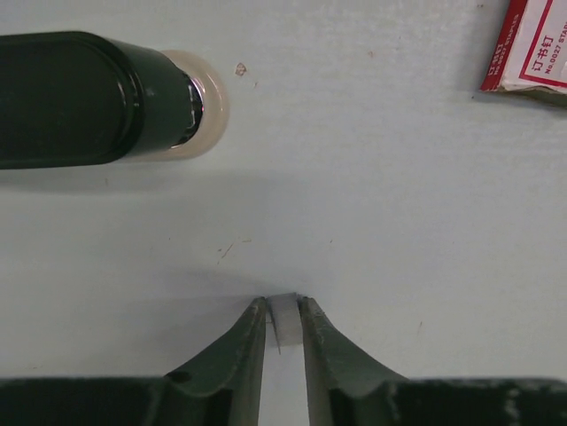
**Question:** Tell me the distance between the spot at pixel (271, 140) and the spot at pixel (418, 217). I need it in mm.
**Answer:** 67

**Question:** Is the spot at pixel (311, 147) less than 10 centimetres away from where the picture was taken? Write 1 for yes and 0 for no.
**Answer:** 0

